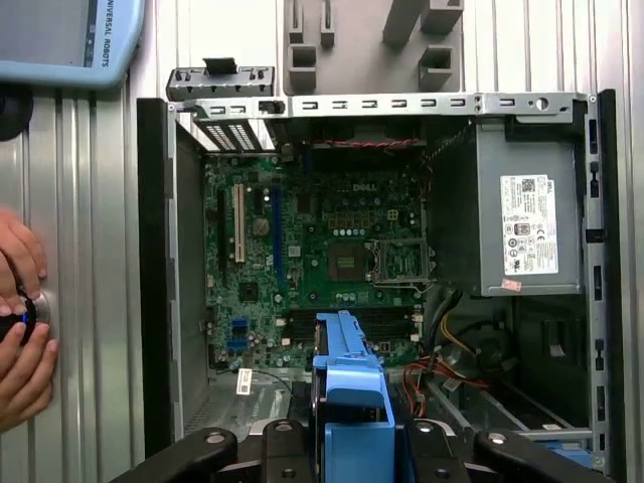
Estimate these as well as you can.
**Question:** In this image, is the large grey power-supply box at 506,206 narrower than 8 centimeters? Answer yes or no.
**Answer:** No

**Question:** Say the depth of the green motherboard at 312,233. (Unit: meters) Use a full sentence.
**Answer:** Measured from the camera, the green motherboard at 312,233 is 0.448 meters away.

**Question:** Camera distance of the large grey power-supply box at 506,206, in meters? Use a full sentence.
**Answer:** From the lens, the large grey power-supply box at 506,206 is about 0.309 meters away.

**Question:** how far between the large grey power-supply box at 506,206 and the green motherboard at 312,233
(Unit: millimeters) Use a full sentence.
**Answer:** Going straight from the large grey power-supply box at 506,206 to the green motherboard at 312,233 covers 209 millimeters.

